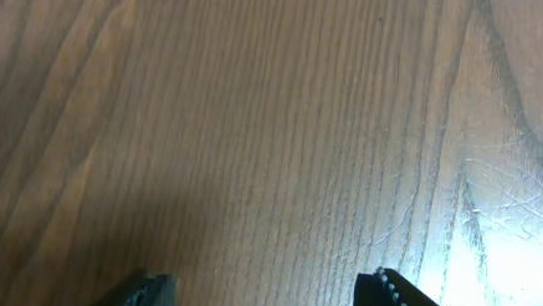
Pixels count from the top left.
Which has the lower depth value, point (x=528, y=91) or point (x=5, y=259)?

point (x=5, y=259)

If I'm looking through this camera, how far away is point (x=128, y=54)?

around 20.2 cm

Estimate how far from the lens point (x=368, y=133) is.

around 20.1 cm

